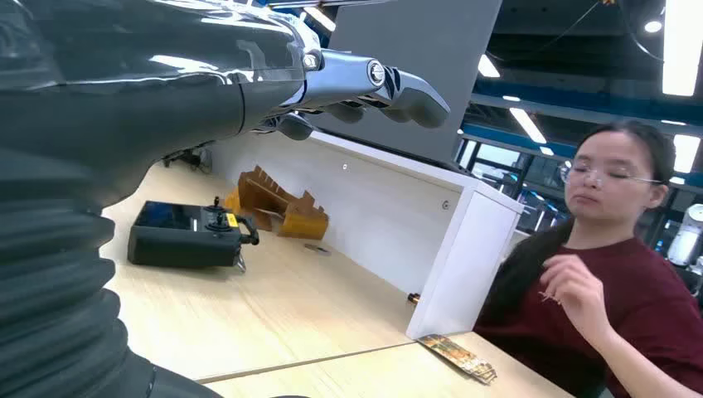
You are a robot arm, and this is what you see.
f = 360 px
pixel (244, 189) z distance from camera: 97.6 centimetres.
